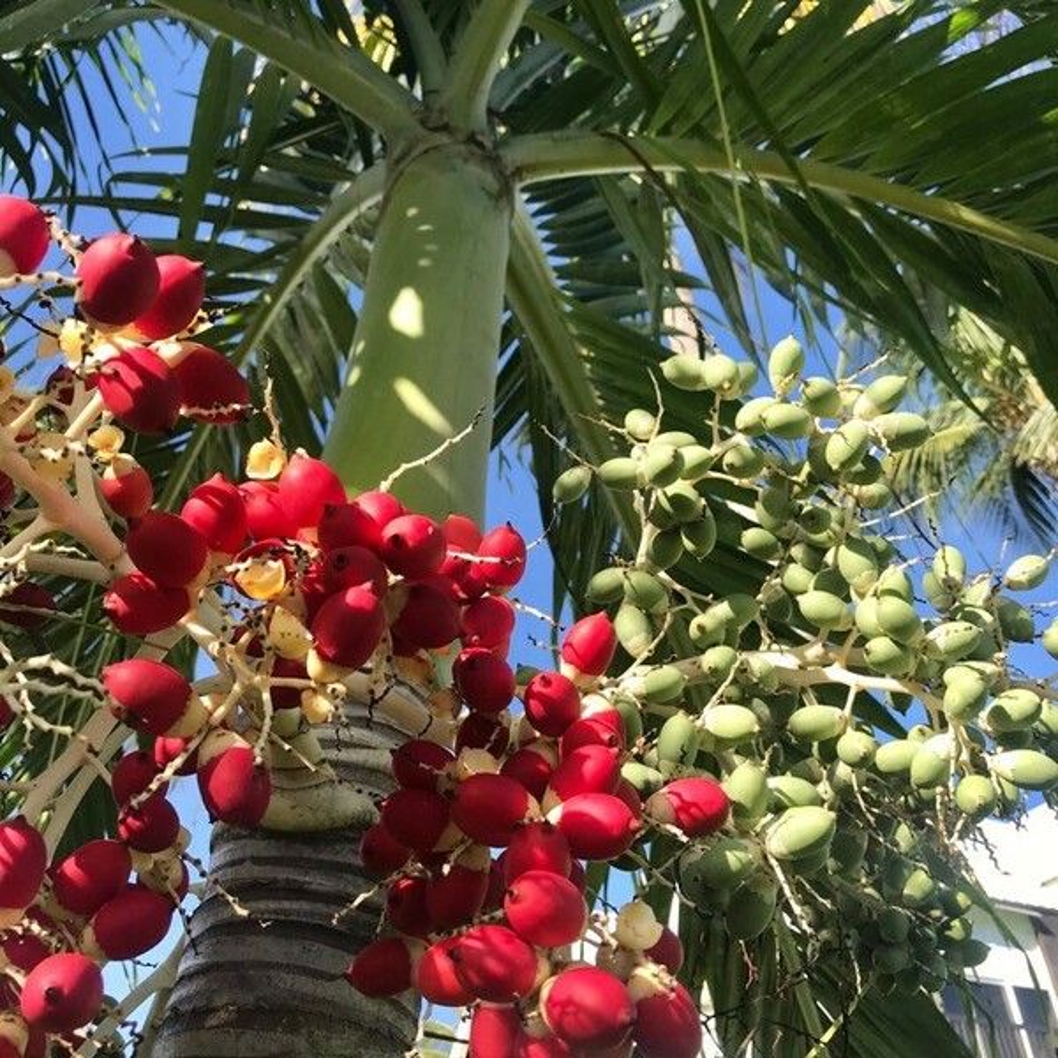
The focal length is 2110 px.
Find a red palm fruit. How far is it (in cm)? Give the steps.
Location: (494, 963)
Endpoints: (457, 942), (533, 984)
Size in pixels = √((533 − 457)² + (984 − 942)²) = 87 px
Actual size ≈ 3.2 cm
Depth = focal length × actual size ÷ size in pixels = 2110 × 3.2 ÷ 87 = 77.6 cm
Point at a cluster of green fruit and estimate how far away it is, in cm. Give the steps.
Location: (820, 667)
Endpoints: (715, 355), (926, 984)
Size in pixels = √((926 − 715)² + (984 − 355)²) = 663 px
Actual size ≈ 30.5 cm
Depth = focal length × actual size ÷ size in pixels = 2110 × 30.5 ÷ 663 = 97.1 cm
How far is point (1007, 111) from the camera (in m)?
1.273
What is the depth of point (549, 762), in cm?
84.6
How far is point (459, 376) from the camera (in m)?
1.127
